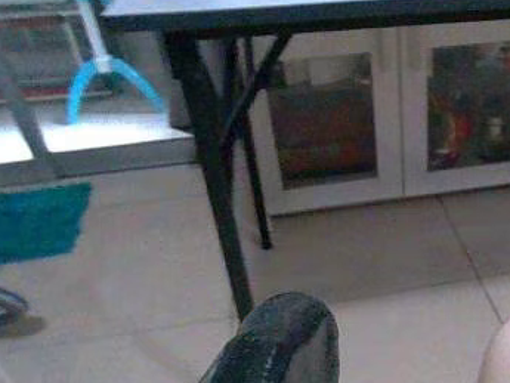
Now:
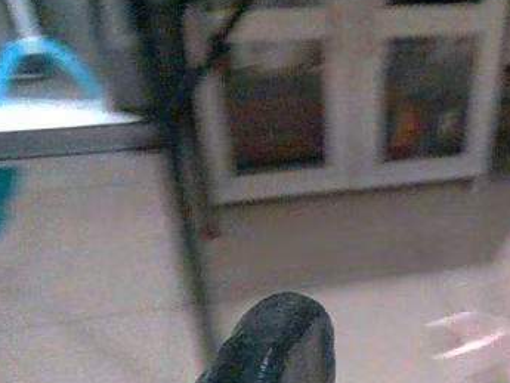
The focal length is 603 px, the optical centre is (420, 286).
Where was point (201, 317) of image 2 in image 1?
hidden
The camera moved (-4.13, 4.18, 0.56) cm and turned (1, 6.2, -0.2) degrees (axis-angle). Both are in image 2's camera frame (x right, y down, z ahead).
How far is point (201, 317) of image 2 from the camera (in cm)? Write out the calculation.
In image 1: hidden, so can't triangulate
Depth by eye ≈ 79.8 cm
